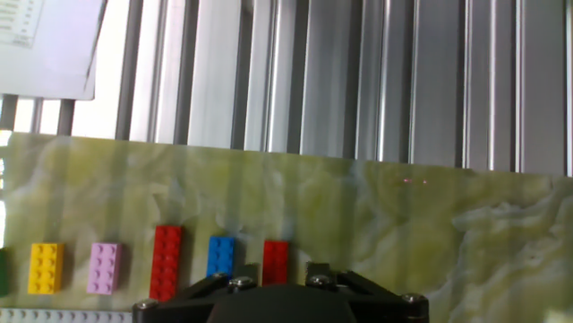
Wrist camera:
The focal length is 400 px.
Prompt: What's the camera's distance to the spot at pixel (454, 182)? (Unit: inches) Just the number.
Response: 11.1

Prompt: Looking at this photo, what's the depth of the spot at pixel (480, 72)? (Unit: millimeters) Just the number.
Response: 290

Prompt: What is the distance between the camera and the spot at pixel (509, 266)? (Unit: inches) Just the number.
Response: 10.9

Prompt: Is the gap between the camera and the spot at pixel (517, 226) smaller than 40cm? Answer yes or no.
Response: yes

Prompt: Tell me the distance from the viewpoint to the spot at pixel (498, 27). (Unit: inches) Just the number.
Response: 11.6

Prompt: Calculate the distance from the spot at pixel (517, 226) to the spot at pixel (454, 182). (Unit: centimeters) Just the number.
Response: 5.2

